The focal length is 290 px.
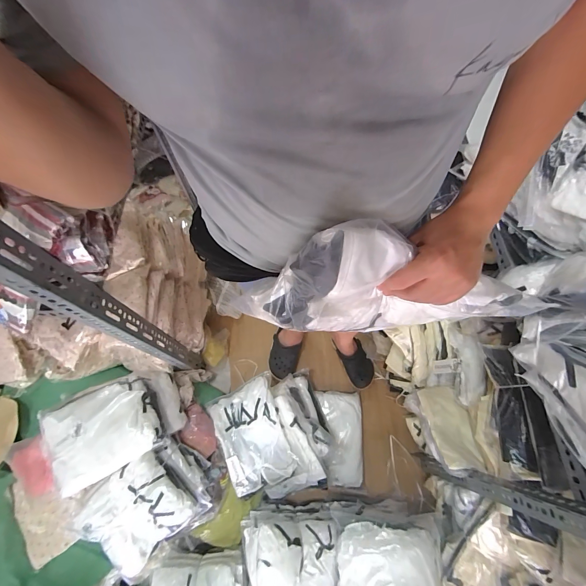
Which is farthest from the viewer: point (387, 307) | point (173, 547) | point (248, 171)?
point (173, 547)

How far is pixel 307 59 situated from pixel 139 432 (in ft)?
3.224

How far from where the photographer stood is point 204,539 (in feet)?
2.932

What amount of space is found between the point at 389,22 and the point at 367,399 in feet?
3.900

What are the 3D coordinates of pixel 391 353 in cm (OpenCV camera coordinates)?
(36.4, 22.3, 108.7)

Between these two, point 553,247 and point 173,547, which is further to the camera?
point 173,547

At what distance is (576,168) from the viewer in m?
0.450

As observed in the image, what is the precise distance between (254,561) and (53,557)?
60.4 cm

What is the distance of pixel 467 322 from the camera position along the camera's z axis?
843 mm

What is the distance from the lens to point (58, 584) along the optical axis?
0.806 meters

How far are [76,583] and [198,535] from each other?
32.2 centimetres

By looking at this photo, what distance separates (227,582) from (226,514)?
16.2 cm

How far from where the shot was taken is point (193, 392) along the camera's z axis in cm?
102.9

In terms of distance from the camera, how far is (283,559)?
76.6 cm

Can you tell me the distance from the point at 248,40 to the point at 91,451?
1.047 m

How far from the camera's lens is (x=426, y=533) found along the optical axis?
29.55 inches

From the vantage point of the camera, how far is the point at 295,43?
0.152 meters

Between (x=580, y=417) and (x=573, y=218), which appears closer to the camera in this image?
(x=580, y=417)

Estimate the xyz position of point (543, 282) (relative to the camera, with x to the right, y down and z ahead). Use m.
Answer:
(0.415, -0.018, 0.489)

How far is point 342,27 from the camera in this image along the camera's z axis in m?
0.146

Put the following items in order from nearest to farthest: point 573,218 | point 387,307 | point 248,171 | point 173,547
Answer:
point 248,171 → point 387,307 → point 573,218 → point 173,547

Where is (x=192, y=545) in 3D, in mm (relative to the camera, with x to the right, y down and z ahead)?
(-312, 782, 913)

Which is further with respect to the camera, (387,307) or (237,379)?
(237,379)
